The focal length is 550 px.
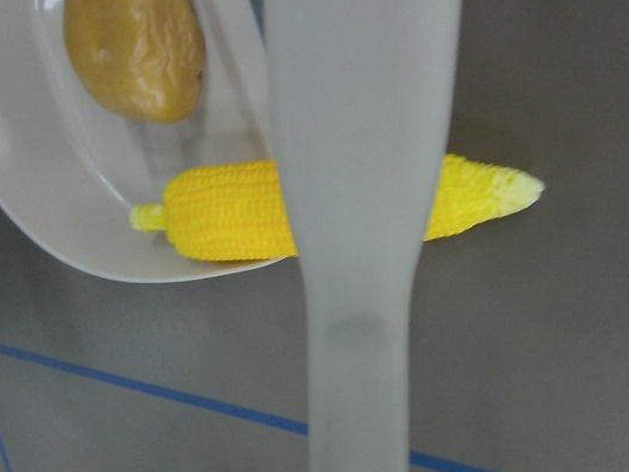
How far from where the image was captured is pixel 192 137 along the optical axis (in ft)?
1.07

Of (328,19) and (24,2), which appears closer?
(328,19)

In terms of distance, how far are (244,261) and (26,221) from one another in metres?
0.14

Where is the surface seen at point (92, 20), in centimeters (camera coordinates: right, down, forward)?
(-11.2, -10.9, 27.4)

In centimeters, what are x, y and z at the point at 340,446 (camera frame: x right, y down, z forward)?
(0.6, 4.9, 12.7)

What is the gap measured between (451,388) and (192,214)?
0.17 meters

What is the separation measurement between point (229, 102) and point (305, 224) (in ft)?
0.67

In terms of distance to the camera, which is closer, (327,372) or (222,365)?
(327,372)

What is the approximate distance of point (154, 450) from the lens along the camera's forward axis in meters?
0.45

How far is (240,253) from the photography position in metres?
0.27

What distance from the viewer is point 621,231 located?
0.24 m

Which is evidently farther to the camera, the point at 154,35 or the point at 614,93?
the point at 154,35

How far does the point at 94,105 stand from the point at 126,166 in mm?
43

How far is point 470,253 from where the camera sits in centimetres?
27.7

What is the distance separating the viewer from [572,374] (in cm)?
27.6

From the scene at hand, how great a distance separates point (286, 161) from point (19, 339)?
0.46 metres

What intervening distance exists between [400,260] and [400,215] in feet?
0.03

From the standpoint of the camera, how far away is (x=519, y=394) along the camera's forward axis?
11.51 inches

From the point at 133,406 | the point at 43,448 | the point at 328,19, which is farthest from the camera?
the point at 43,448

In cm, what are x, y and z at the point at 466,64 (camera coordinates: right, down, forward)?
(6.9, -7.8, 24.7)

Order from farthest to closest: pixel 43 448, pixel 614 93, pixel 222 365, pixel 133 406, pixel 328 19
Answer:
pixel 43 448 → pixel 133 406 → pixel 222 365 → pixel 614 93 → pixel 328 19

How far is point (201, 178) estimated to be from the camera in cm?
27.8

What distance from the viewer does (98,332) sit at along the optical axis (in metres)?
0.43
